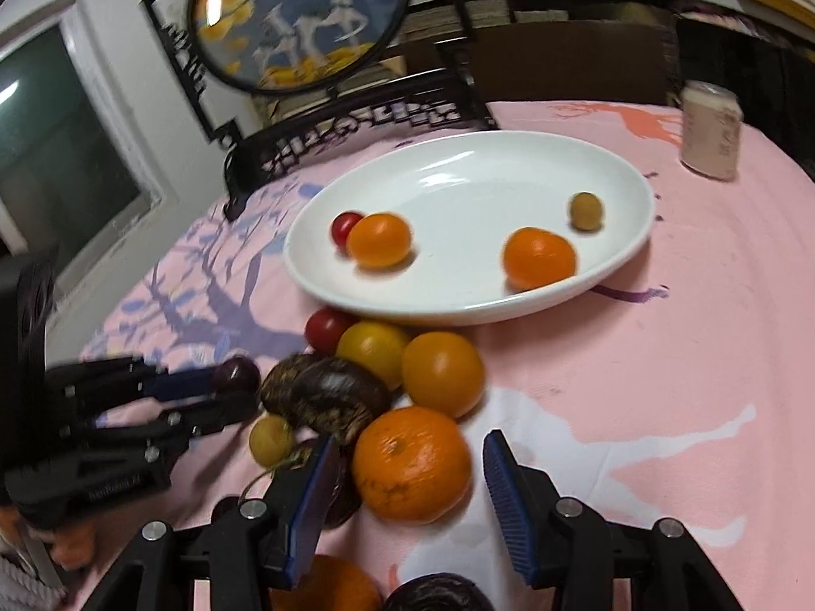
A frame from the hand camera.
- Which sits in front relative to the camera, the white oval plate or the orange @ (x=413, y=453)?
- The orange.
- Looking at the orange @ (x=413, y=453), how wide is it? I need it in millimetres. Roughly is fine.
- ~41 mm.
